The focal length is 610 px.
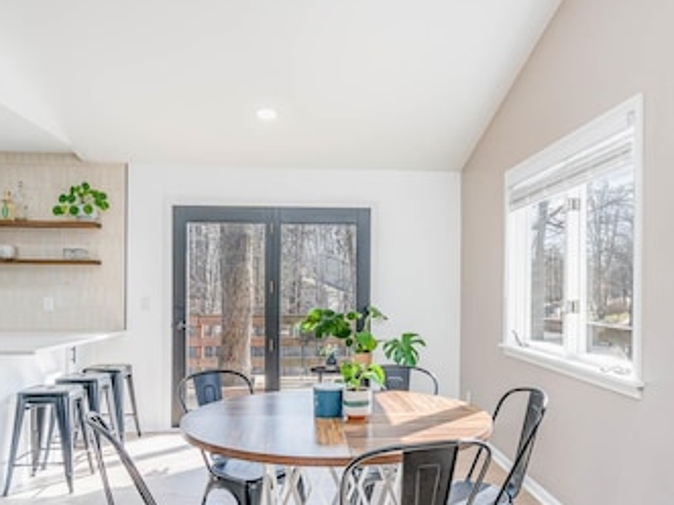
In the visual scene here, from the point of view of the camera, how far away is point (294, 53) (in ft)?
12.6

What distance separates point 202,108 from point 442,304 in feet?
8.28

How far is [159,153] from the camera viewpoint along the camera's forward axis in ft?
16.5

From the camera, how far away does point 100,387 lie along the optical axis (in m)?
4.19

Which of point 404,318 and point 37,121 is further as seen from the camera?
point 404,318

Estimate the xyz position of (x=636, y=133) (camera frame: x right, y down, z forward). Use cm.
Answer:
(126, -49, 254)

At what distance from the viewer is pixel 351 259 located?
17.3ft

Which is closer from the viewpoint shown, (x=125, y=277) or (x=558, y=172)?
(x=558, y=172)

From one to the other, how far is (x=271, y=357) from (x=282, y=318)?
13.3 inches

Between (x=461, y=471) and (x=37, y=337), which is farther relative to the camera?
(x=37, y=337)

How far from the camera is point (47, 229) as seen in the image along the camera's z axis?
510 centimetres

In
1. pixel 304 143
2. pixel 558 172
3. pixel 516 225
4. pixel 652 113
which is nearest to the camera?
pixel 652 113

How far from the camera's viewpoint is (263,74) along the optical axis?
4045 millimetres

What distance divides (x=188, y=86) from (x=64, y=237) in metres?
1.86

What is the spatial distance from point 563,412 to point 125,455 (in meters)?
2.31

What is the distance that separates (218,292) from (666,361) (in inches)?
143

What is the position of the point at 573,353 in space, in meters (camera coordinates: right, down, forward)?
(1.30, 0.56, 3.26)

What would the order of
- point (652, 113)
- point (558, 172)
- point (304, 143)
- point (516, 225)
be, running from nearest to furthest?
point (652, 113) → point (558, 172) → point (516, 225) → point (304, 143)

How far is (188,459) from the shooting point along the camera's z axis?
4233 millimetres

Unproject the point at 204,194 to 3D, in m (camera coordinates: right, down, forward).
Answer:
(-1.10, -0.47, 5.19)

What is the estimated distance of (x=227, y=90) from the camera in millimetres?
4206

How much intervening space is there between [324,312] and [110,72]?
2629 millimetres

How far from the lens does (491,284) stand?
4.48m
